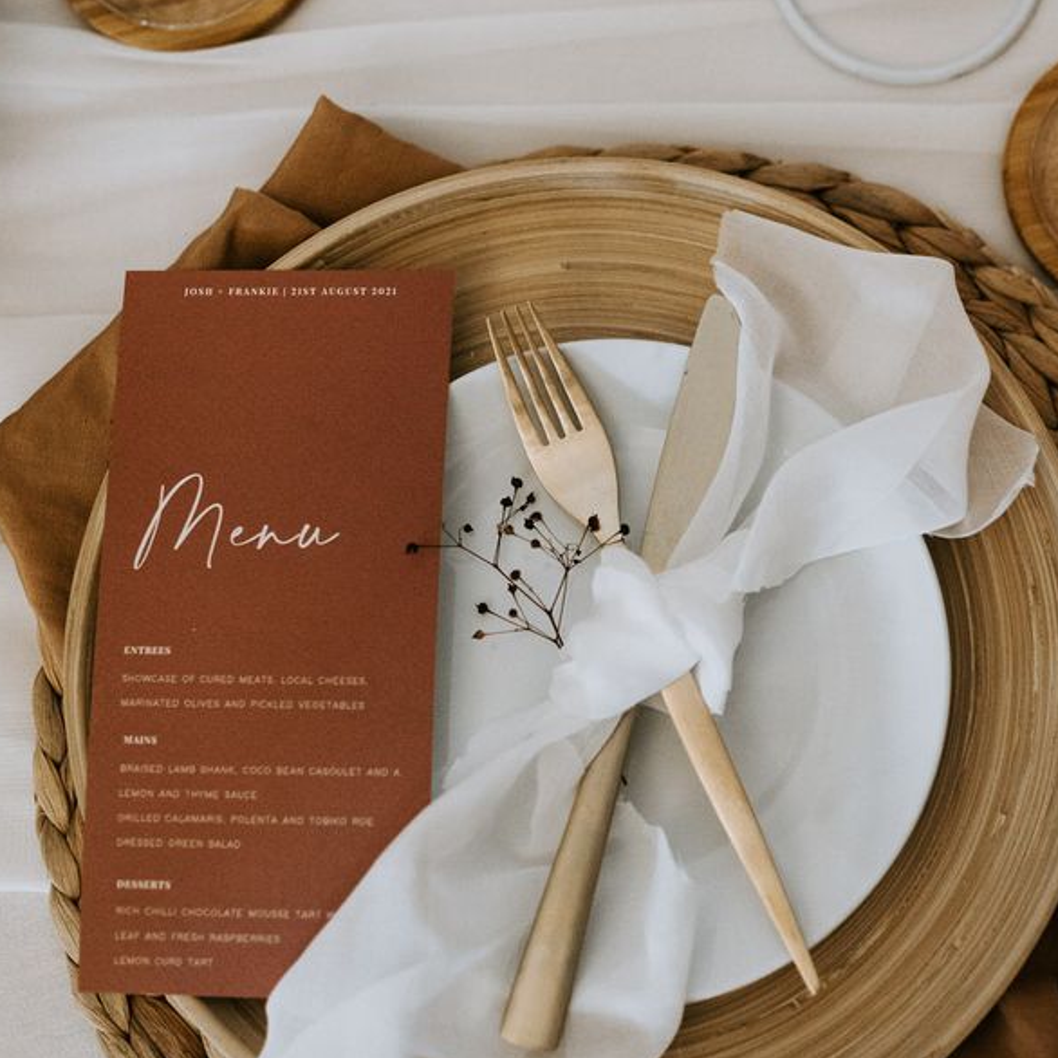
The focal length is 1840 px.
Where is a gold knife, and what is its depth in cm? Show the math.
Pixel: (685, 706)
Opposite edges: (549, 1048), (733, 311)
Apparent span = sqrt((733 - 549)**2 + (1048 - 311)**2) = 760 px
Actual span ~ 21.2 cm
Distance from the camera = focal length * actual span / apparent span = 1840 * 21.2 / 760 = 51.3 cm
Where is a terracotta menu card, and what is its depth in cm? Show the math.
Pixel: (260, 614)
Opposite edges: (201, 993), (309, 273)
Apparent span = sqrt((309 - 201)**2 + (993 - 273)**2) = 728 px
Actual span ~ 21.3 cm
Distance from the camera = focal length * actual span / apparent span = 1840 * 21.3 / 728 = 53.8 cm
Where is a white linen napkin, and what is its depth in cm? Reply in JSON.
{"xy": [508, 791], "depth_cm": 51.8}
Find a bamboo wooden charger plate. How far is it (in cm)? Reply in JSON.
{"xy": [984, 773], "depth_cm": 53.2}
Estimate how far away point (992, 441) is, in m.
0.534
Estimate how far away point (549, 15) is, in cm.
60.4
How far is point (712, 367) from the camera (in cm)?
53.5
